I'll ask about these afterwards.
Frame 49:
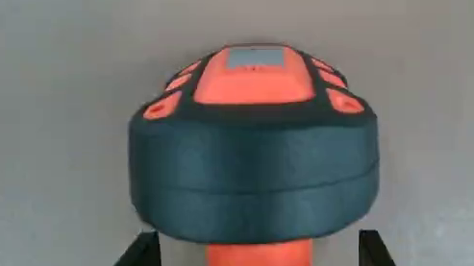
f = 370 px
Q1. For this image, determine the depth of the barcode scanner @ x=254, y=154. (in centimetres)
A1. 8.4cm.

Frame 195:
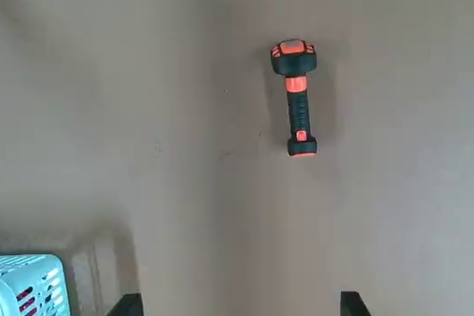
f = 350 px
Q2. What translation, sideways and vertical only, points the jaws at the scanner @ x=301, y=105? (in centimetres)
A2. 6.6cm to the right; 11.5cm up.

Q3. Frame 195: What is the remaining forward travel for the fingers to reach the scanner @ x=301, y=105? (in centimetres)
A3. 40.2cm.

